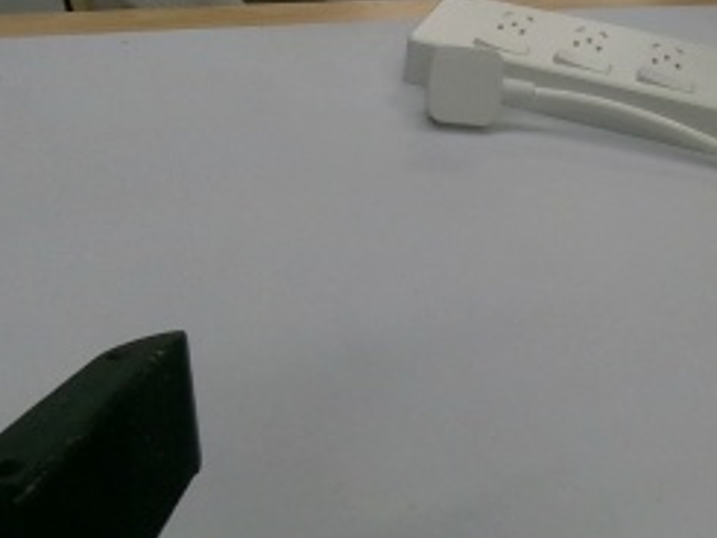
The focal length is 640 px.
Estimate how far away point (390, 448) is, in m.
0.186
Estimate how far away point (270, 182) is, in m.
0.277
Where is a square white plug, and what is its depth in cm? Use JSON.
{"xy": [463, 89], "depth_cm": 31.2}
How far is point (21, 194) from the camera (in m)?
0.256
